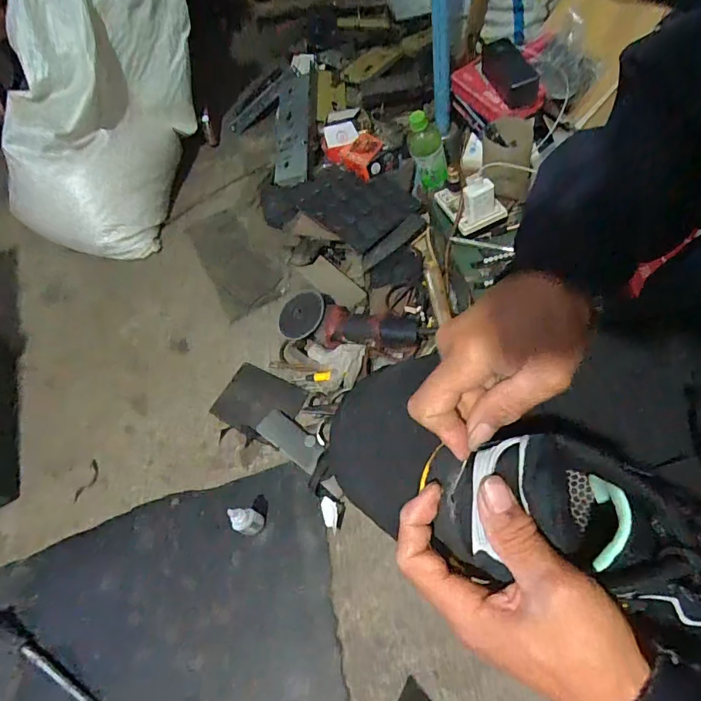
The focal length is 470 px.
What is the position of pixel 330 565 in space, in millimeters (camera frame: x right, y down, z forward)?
(-24, 312, 703)

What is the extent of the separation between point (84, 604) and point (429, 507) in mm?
644

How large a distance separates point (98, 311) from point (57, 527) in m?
0.39

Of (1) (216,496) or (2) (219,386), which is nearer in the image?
(1) (216,496)

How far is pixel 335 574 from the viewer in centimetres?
69.5

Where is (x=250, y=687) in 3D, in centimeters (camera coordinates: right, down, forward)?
(-12.2, 42.8, 63.4)

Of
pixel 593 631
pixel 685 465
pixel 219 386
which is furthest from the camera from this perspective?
pixel 219 386

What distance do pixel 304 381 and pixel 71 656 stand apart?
0.48 meters

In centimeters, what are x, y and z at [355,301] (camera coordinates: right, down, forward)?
(1.4, -9.5, 90.3)

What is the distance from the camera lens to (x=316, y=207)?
93.4cm

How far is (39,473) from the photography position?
0.83 metres

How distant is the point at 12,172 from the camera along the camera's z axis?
0.91m

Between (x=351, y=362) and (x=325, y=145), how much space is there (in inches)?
19.39

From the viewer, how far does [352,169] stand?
951 millimetres

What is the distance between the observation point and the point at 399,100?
94.9 cm

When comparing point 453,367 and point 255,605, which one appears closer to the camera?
point 453,367

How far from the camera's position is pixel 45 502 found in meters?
0.81

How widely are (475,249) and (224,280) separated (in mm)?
512

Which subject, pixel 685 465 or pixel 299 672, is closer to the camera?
pixel 685 465

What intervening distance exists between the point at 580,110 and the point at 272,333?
2.153ft

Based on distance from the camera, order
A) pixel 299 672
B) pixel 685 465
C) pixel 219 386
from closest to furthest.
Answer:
pixel 685 465, pixel 299 672, pixel 219 386

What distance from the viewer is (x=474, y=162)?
2.686 ft

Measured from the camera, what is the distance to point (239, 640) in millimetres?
661
